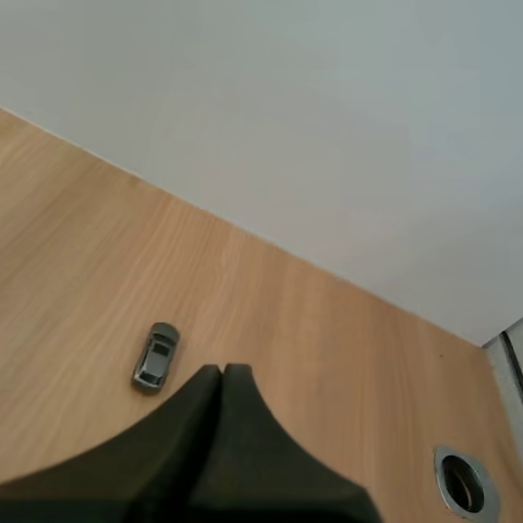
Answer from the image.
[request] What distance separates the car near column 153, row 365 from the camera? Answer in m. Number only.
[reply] 0.341
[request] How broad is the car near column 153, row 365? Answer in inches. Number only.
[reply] 1.0
